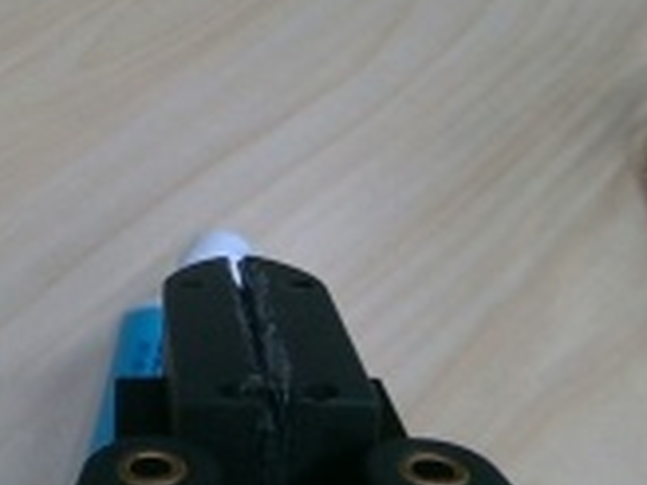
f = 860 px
**Question:** The point at (597,199) is how far from the camera, in centimetres?
**Answer:** About 25.8 cm.

**Question:** Which sits in front relative to the camera, the point at (195,404) or the point at (589,171)?
**Answer:** The point at (195,404).

**Question:** I want to know how far the point at (17,364) is from the camera. I need it in centimetres.
**Answer:** About 18.7 cm.

**Question:** As seen in the photo, which lies farther from the camera: the point at (49,88) or the point at (530,100)?
**Answer:** The point at (530,100).

**Question:** how far away is the point at (293,53) from the camera in this shot
I need it in centimetres.
**Answer:** About 26.5 cm.

